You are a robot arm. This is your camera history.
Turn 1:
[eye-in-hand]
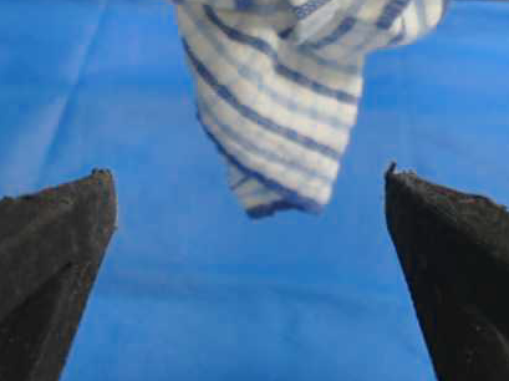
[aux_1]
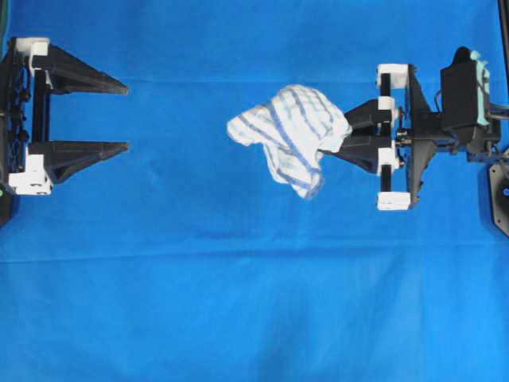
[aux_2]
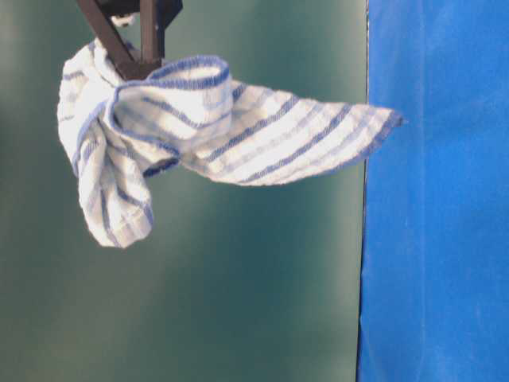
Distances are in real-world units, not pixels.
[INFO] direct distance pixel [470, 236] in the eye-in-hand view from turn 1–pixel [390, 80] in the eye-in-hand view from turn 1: 55.4 cm
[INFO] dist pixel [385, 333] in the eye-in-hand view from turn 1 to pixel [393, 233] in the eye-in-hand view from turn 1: 32.0 cm
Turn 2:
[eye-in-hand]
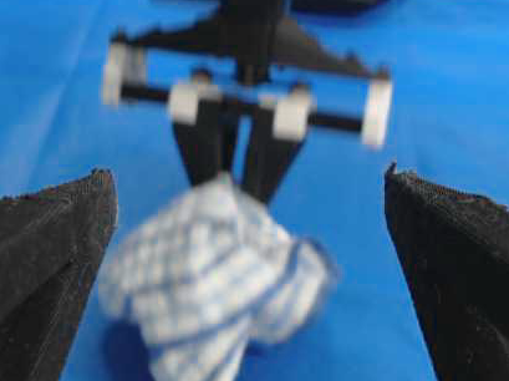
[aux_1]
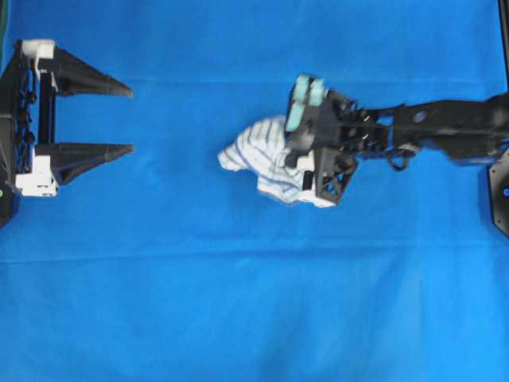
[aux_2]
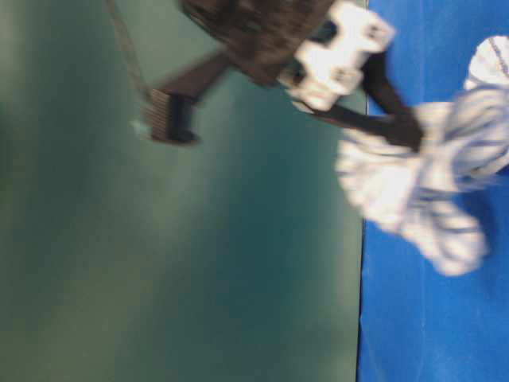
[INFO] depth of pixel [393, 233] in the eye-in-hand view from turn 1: 16.1 cm
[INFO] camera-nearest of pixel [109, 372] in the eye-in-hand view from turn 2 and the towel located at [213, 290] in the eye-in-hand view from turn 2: the towel located at [213, 290] in the eye-in-hand view from turn 2
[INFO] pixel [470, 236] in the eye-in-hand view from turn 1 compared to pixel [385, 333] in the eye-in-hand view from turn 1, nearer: pixel [470, 236] in the eye-in-hand view from turn 1
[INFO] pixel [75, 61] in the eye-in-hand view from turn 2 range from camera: 63.7 cm
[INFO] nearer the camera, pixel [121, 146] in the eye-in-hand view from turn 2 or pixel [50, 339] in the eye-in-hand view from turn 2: pixel [50, 339] in the eye-in-hand view from turn 2
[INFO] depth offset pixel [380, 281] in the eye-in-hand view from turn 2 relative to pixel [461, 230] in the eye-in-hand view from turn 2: 36.1 cm
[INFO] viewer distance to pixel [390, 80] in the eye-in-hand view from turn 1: 65.7 cm
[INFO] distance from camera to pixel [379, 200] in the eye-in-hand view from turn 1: 55.1 cm
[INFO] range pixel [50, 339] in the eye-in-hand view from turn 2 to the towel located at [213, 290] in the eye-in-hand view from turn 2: 23.7 cm
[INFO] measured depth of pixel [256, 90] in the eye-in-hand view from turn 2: 39.9 cm
